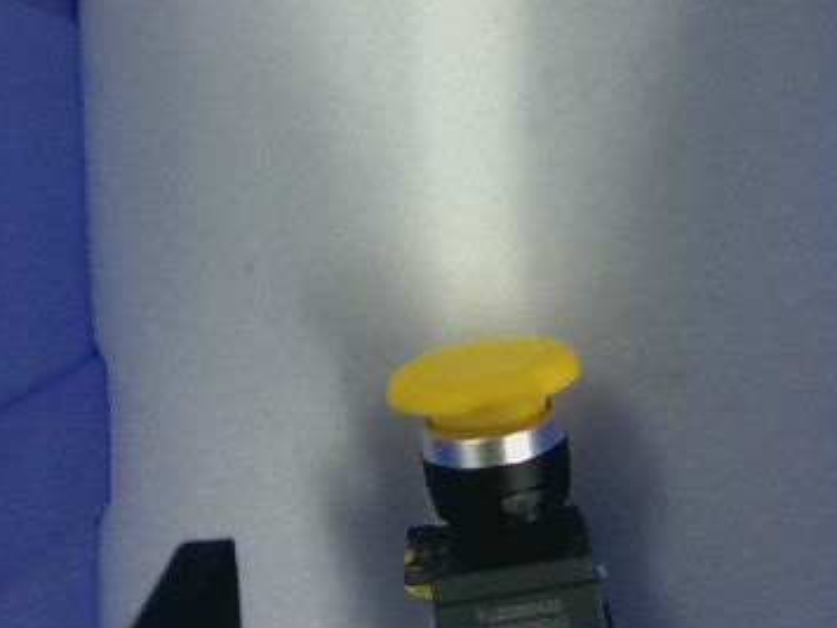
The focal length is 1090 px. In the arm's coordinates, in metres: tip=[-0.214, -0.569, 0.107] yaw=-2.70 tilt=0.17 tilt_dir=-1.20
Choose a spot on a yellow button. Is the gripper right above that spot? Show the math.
Yellow button: at (492, 506)
Going straight down, the gripper lands at: (544, 482)
Offset right in the image ≈ -0.010 m
Offset up in the image ≈ -0.005 m
Image right, in the arm's axes = (cos(yaw), sin(yaw)) = (cos(-2.70), sin(-2.70)) = (-0.904, -0.427)
Image up, in the arm's axes = (-sin(yaw), cos(yaw)) = (0.427, -0.904)
Move = offset right · image right + offset up · image up = -0.010 · (-0.904, -0.427) + (-0.005) · (0.427, -0.904) = (0.007, 0.009) m
Target = tip + move = (-0.214, -0.569) + (0.007, 0.009) = (-0.207, -0.560) m
Length of the move = √(0.007² + 0.009²) = 0.011 m
Lined up (within 0.02 m)? 0.011 < 0.02, so yes
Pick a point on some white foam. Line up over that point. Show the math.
White foam: at (480, 3)
Going straight down, the gripper lands at: (544, 482)
Offset right in the image ≈ -0.010 m
Offset up in the image ≈ 0.098 m
Image right, in the arm's axes = (cos(yaw), sin(yaw)) = (cos(-2.70), sin(-2.70)) = (-0.904, -0.427)
Image up, in the arm's axes = (-sin(yaw), cos(yaw)) = (0.427, -0.904)
Move = offset right · image right + offset up · image up = -0.010 · (-0.904, -0.427) + 0.098 · (0.427, -0.904) = (0.051, -0.084) m
Target = tip + move = (-0.214, -0.569) + (0.051, -0.084) = (-0.163, -0.653) m
Length of the move = √(0.051² + (-0.084)²) = 0.098 m
Lined up to begin with (within 0.02 m)? 0.098 ≥ 0.02, so no
